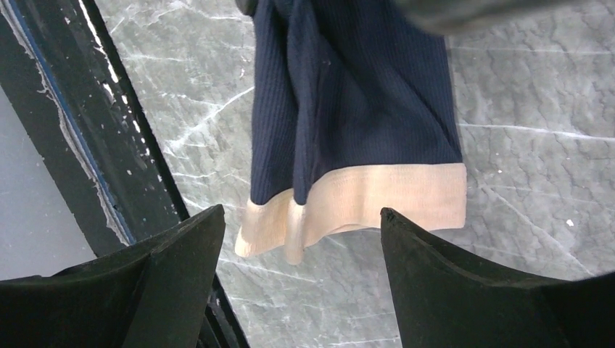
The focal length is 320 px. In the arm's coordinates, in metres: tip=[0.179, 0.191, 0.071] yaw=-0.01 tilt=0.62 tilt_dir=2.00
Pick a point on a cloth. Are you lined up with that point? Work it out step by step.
Cloth: pixel (357, 151)
Where the gripper would land, going straight down: (302, 210)
Gap right in the picture ≈ 0.018 m
Gap up in the picture ≈ 0.017 m
Picture right, in the arm's axes = (cos(yaw), sin(yaw)) = (cos(-0.01), sin(-0.01)) = (1.000, -0.010)
Picture up, in the arm's axes = (-sin(yaw), cos(yaw)) = (0.010, 1.000)
Move = gap right × picture right + gap up × picture up = 0.018 × (1.000, -0.010) + 0.017 × (0.010, 1.000) = (0.018, 0.017) m
Target = tip + move = (0.179, 0.191) + (0.018, 0.017) = (0.197, 0.208) m
Distance to move = √(0.018² + 0.017²) = 0.025 m
Lined up (within 0.02 m)? 0.025 ≥ 0.02, so no
